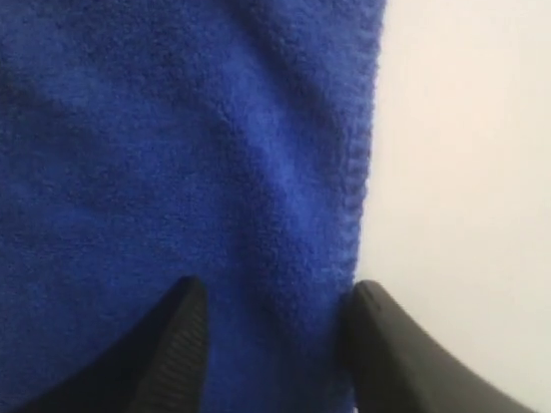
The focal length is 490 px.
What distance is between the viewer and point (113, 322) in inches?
5.25

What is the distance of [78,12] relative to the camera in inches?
4.47

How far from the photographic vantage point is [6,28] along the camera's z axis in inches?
4.55

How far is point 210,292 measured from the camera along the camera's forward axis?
0.415 feet

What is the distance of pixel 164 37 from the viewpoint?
0.365ft

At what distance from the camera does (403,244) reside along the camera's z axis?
0.12m

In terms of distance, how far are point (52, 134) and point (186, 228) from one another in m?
0.04

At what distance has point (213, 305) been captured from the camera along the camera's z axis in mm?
127

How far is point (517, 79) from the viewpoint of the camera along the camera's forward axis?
0.10 meters

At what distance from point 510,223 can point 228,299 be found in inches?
2.72

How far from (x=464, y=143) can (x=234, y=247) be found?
0.06m

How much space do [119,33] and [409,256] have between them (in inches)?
3.37

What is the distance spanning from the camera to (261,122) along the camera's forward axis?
0.11 metres

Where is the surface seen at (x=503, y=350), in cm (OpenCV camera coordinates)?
(5.4, 3.4, 12.0)

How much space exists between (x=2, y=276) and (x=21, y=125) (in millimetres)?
43

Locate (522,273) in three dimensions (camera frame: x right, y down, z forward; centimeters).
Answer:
(5.7, 1.5, 11.4)

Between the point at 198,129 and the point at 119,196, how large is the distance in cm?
2.7

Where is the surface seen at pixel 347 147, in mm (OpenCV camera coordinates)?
(16, -13, 109)
